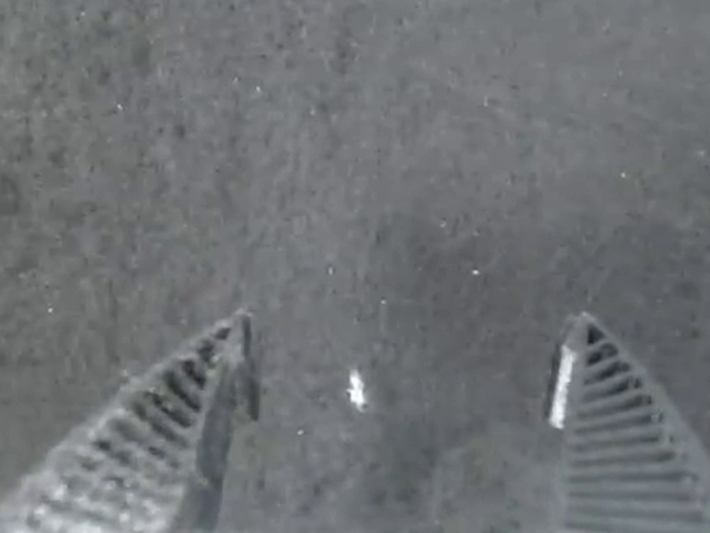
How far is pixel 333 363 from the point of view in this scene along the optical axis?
15.9 centimetres

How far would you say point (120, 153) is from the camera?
0.166 m

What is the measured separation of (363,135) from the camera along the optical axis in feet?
0.531

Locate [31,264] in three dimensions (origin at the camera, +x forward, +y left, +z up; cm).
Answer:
(16.7, 7.3, 0.0)

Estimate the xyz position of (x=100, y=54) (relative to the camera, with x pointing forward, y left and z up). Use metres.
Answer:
(0.168, 0.058, 0.049)

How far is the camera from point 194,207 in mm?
164

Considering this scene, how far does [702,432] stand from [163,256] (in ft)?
0.385

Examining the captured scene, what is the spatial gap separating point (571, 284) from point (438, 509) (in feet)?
0.176

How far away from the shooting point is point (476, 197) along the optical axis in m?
0.159

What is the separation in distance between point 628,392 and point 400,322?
55 millimetres

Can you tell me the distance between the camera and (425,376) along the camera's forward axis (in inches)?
6.20

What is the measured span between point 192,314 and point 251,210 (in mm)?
26

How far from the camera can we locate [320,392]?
0.159 m

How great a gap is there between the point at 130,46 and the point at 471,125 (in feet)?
0.260

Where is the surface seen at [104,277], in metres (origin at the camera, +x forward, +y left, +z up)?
(0.165, 0.056, -0.003)

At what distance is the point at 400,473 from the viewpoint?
157 millimetres

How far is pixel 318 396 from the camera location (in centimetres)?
15.9
